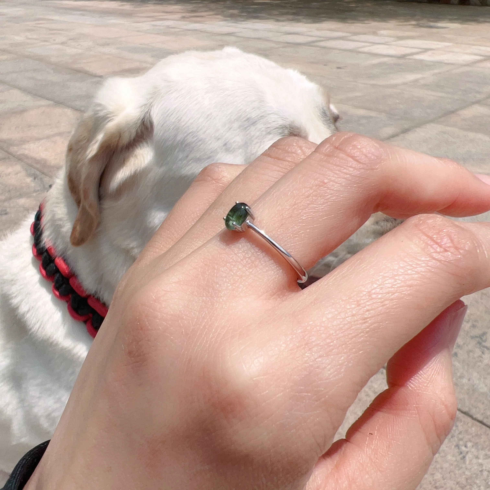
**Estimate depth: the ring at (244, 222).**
Along the camera's viewing axis, the ring at (244, 222) is 12.9 centimetres out.

